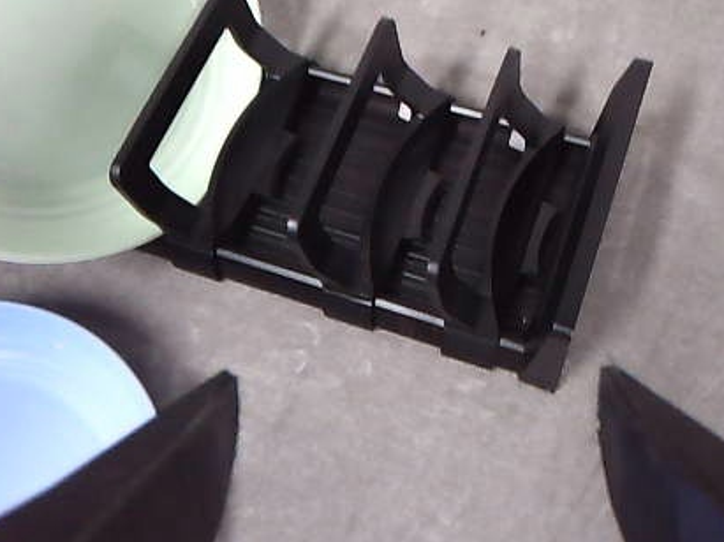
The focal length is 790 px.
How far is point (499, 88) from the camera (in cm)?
31.6
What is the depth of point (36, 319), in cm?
33.5
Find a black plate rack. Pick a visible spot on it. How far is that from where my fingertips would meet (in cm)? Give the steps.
Where the fingertips would meet: at (422, 395), depth ≈ 12.3 cm
Black plate rack: at (414, 215), depth ≈ 35.6 cm
Ahead = object depth - fingertip depth = 35.6 - 12.3 = 23.3 cm
Right of the fingertips ≈ -0.1 cm
Down from the fingertips ≈ -2.5 cm
Distance = sqrt(ahead^2 + right^2 + down^2) = sqrt(23.3^2 + (-0.1)^2 + (-2.5)^2) = 23.4 cm
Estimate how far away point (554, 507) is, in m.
0.315
